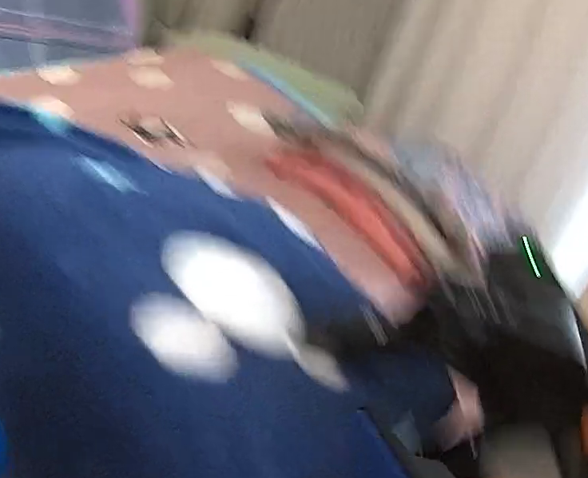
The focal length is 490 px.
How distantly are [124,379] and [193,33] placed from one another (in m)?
1.31

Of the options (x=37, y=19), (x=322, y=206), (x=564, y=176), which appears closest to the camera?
(x=322, y=206)

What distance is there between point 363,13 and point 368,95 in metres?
0.22

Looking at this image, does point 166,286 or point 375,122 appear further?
point 375,122

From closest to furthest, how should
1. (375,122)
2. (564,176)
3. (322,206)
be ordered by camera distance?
1. (322,206)
2. (564,176)
3. (375,122)

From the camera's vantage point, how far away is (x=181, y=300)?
0.17 meters

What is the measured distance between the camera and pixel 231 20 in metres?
1.38

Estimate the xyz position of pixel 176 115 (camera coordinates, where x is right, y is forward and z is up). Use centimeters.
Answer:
(-17.5, 73.0, 19.3)

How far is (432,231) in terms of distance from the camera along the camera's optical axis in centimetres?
45.3

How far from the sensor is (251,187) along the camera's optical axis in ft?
1.63

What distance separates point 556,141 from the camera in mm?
1070

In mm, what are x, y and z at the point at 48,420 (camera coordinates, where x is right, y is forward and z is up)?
(-74, 130, -56)

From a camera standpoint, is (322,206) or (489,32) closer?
(322,206)

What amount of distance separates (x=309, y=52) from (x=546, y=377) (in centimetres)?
122.3

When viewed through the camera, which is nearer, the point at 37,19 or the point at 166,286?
the point at 166,286

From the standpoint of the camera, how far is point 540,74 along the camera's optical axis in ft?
3.47

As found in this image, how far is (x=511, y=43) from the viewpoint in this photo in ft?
3.52

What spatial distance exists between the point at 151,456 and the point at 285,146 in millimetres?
517

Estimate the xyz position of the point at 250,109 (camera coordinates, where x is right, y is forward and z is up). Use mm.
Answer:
(-69, 835, 224)

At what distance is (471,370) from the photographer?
0.20 meters

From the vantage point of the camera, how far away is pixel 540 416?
0.20 meters

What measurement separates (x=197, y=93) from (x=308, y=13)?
60.7 cm

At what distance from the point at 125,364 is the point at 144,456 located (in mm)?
29
